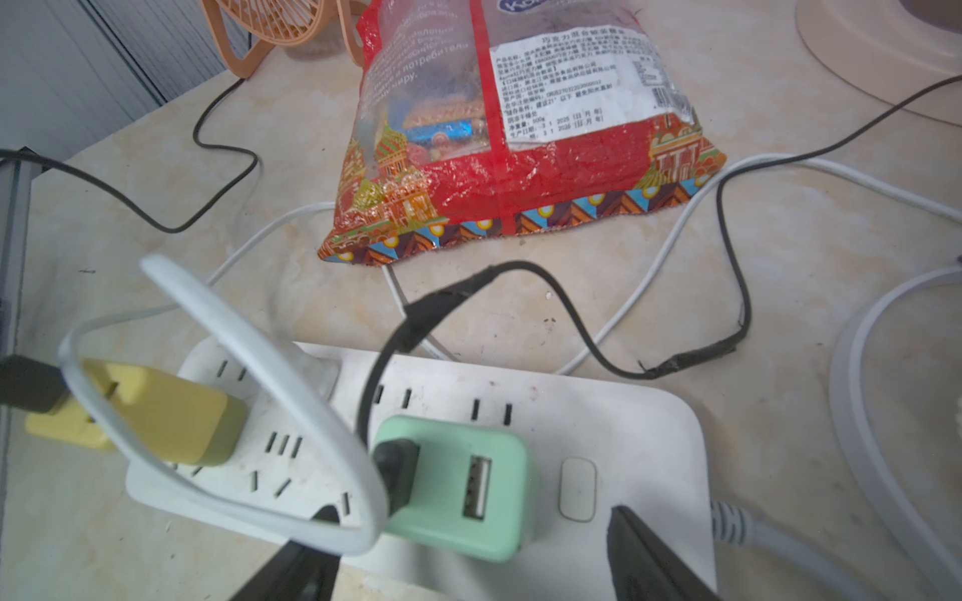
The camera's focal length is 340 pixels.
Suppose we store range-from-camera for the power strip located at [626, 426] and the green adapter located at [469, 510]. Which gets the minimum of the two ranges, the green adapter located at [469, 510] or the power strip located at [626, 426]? the green adapter
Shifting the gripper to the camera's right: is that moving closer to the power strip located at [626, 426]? yes
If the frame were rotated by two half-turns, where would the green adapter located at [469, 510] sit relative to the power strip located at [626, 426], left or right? left
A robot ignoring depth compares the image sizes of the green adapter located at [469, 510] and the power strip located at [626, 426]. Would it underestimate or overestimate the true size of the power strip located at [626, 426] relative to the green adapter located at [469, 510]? underestimate
